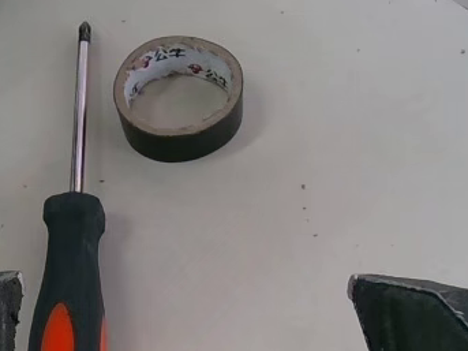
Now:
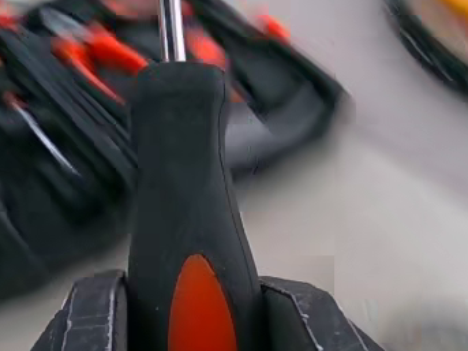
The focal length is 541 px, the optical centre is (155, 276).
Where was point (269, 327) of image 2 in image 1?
on the gripper
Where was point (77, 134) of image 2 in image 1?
out of view
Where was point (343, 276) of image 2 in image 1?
[152, 16]
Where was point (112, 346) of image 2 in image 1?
on the gripper
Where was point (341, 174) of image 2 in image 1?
out of view
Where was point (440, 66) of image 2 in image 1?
out of view
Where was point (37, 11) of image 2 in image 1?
out of view
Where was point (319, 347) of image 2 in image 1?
on the gripper
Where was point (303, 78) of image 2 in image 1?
out of view
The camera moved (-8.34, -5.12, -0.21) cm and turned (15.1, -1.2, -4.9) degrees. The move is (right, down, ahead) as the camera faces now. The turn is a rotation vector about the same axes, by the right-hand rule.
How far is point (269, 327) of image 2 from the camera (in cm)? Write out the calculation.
In image 1: it moves with the camera, so can't triangulate
Estimated depth ≈ 9.2 cm
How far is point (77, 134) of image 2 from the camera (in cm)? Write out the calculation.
In image 1: out of view, so can't triangulate
Estimated depth ≈ 31.7 cm
